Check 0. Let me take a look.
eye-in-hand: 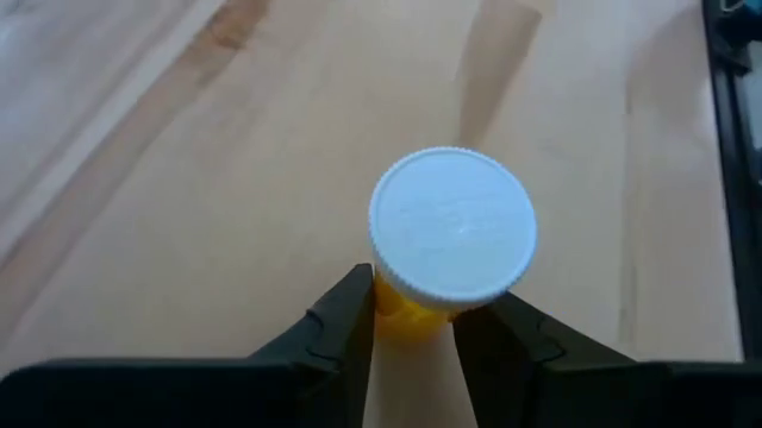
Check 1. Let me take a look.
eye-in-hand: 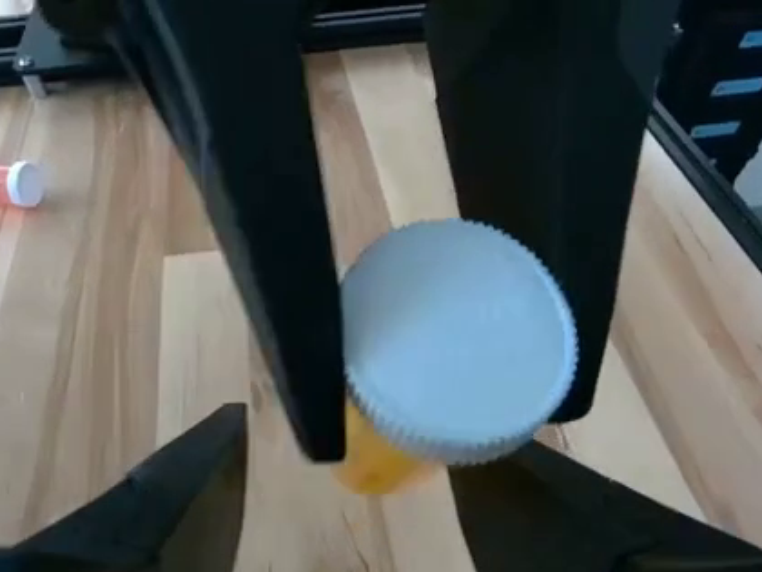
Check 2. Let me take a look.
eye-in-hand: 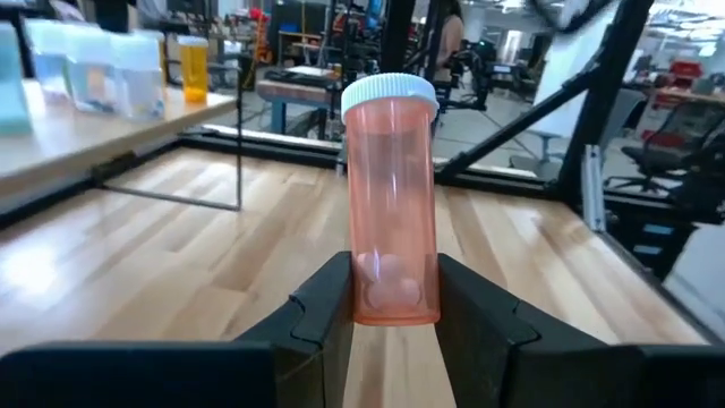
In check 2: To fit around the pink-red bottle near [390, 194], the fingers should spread 2.3 centimetres.
